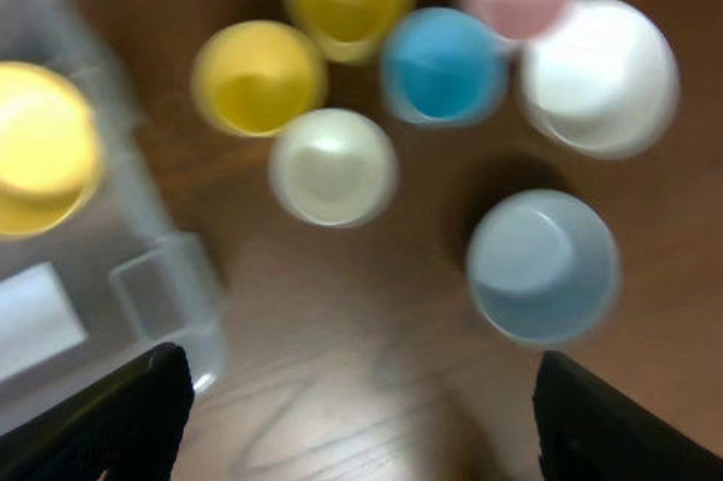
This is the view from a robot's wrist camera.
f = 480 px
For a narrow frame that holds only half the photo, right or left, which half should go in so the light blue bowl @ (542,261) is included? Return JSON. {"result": "right"}
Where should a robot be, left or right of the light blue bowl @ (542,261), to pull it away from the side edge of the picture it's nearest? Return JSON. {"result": "left"}
